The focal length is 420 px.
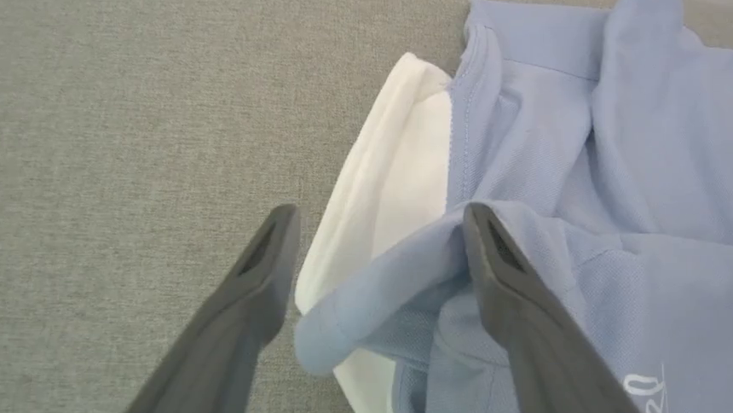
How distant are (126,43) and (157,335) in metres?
0.171

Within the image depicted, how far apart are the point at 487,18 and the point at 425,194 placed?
148 millimetres

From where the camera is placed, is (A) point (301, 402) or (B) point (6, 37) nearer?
(A) point (301, 402)

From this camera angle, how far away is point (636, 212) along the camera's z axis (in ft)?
0.693

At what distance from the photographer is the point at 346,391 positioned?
0.576 feet

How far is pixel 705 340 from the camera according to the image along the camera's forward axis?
0.192 m

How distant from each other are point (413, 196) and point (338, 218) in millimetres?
41

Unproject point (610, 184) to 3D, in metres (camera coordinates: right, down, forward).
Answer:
(0.132, -0.011, 0.219)

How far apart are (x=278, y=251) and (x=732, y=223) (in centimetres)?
28.4

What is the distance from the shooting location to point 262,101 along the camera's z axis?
23.8cm

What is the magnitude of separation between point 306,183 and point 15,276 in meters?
0.131

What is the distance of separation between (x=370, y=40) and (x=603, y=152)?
0.159 meters

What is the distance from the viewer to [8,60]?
23.9 centimetres

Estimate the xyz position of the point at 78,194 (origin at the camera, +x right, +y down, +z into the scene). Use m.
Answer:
(-0.137, -0.006, 0.208)

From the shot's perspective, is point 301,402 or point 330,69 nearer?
point 301,402

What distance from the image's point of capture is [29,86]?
0.232m

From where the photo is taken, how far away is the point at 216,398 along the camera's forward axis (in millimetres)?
65

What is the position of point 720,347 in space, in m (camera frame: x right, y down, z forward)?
(0.171, 0.069, 0.196)

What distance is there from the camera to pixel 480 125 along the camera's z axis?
8.59 inches

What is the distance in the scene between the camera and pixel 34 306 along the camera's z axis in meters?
0.188
